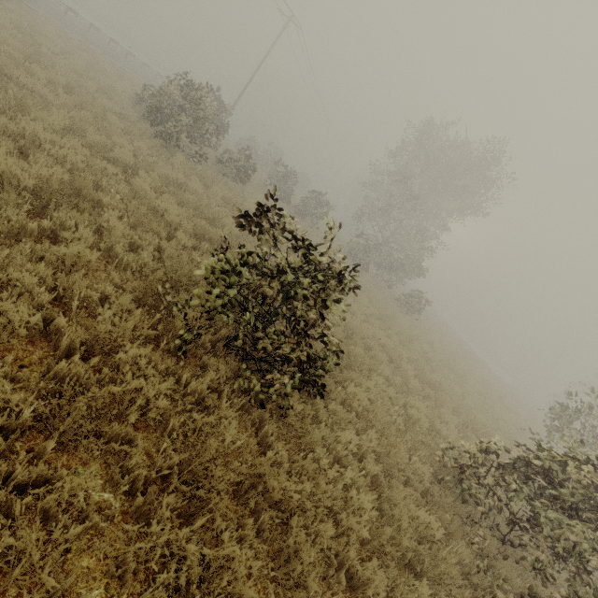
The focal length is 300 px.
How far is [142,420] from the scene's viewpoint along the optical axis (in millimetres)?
3637

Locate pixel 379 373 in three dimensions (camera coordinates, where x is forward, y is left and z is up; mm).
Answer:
(9492, -2566, -2358)

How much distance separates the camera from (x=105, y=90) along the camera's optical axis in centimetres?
1297

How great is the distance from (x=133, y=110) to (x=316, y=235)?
1428 cm

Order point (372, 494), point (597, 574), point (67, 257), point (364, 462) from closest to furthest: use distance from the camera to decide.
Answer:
point (67, 257) → point (372, 494) → point (364, 462) → point (597, 574)

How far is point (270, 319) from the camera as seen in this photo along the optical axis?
170 inches

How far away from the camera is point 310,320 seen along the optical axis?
159 inches

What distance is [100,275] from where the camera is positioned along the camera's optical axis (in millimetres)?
5055

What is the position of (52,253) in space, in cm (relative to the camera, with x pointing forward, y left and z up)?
(430, 354, 65)

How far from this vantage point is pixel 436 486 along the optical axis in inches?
257

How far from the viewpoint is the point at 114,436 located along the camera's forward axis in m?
3.17

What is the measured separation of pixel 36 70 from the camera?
9008 millimetres

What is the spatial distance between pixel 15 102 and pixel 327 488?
10.4m

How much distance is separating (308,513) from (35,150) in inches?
330

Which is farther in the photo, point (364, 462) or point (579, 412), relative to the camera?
point (579, 412)

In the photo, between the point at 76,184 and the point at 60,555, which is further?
the point at 76,184

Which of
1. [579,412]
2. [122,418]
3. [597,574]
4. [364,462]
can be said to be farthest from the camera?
[579,412]

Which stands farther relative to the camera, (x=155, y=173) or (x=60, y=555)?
(x=155, y=173)

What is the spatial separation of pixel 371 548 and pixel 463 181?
2486cm

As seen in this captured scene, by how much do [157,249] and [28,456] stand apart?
16.1ft

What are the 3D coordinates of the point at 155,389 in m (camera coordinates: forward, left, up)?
(3.48, 1.67, -1.05)
